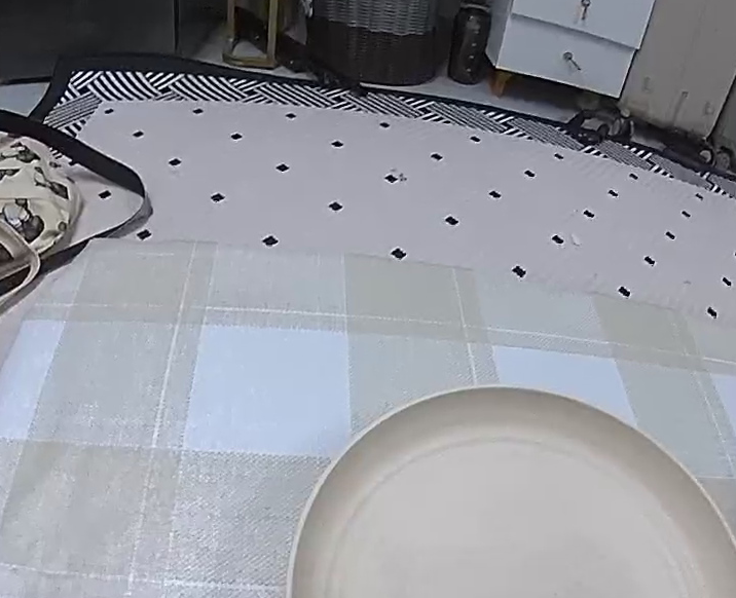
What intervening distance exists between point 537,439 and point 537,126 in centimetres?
133.4

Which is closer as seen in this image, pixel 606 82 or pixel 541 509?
pixel 541 509

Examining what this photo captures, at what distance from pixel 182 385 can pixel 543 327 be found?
0.198 meters

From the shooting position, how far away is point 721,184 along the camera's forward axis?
4.982 feet

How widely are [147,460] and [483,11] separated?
1.516 meters

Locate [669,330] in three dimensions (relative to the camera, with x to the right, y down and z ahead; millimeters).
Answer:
(192, 10, 372)

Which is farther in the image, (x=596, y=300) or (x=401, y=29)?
(x=401, y=29)

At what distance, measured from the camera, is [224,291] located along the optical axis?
33.1 cm

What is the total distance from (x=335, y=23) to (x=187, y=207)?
2.375ft

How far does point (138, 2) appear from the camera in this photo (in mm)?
1291

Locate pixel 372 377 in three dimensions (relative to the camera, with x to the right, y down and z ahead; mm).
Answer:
(2, 37, 300)

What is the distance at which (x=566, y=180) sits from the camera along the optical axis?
1.280 m

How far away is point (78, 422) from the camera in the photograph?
0.838ft

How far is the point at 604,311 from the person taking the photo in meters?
0.372

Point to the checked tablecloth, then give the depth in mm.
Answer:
(213,410), 272 mm

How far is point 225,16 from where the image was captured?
5.330 feet

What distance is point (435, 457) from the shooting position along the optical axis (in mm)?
269

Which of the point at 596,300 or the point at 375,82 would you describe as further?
the point at 375,82
